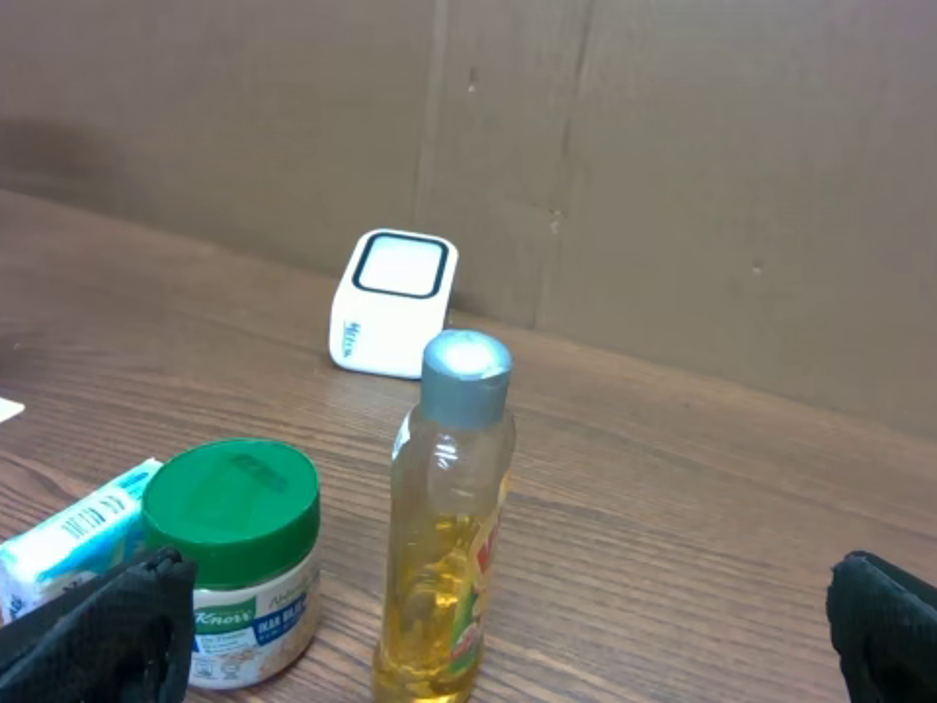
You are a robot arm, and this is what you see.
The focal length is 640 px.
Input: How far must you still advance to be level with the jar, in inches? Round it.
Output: 5 inches
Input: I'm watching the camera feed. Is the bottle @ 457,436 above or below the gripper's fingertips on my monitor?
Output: above
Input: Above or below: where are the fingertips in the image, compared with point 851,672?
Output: above
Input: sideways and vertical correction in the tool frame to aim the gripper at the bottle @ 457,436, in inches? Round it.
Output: 1 inch to the left and 2 inches down
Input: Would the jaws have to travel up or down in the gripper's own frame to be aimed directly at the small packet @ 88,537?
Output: down
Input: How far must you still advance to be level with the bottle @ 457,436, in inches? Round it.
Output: 4 inches
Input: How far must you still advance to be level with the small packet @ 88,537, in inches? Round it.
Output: 5 inches
